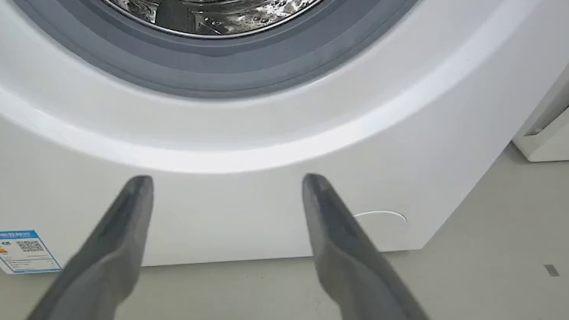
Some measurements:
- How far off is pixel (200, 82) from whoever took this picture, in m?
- 0.328 metres or so.
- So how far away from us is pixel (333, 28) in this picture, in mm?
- 333 millimetres, roughly.
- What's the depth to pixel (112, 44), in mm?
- Roughly 288 millimetres.
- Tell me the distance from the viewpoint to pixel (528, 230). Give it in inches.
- It's about 27.4 inches away.
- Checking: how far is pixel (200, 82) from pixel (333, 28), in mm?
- It comes to 124 millimetres.
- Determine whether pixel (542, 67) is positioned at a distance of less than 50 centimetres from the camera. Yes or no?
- Yes
